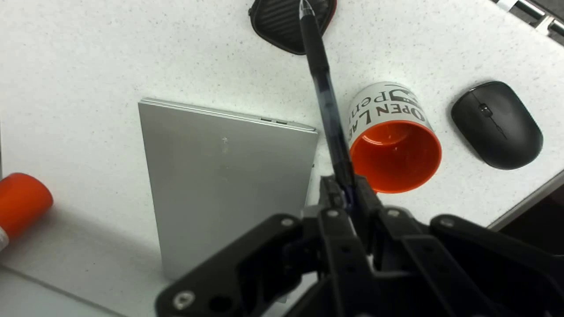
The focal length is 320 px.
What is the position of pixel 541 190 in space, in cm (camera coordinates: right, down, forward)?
(31.9, 3.8, 40.1)

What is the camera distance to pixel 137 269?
2.027 ft

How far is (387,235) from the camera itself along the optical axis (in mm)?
115

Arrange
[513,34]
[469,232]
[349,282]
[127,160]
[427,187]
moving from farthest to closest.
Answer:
[127,160]
[427,187]
[513,34]
[469,232]
[349,282]

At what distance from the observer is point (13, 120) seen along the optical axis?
48.8 cm

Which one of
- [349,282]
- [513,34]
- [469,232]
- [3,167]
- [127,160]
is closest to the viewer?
[349,282]

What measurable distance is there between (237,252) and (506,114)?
13.71 inches

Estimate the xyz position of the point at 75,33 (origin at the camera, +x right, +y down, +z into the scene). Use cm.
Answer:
(-25.3, -15.4, 39.3)

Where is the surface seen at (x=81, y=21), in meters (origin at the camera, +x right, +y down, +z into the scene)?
(-0.239, -0.164, 0.384)

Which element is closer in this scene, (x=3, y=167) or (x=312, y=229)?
(x=312, y=229)

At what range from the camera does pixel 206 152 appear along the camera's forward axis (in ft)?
1.433

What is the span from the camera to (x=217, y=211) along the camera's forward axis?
1.624 feet

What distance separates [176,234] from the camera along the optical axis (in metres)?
0.541

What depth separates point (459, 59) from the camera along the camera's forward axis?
1.106ft

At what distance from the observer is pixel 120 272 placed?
608 mm

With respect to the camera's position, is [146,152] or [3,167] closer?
[146,152]

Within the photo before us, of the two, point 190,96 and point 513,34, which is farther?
point 190,96

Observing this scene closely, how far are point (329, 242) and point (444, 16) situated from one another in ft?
1.015

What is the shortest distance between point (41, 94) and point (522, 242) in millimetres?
554

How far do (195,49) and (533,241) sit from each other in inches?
20.02

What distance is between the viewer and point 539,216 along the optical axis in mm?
419

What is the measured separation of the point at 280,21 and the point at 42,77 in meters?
0.343

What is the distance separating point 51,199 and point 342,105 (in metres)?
0.532
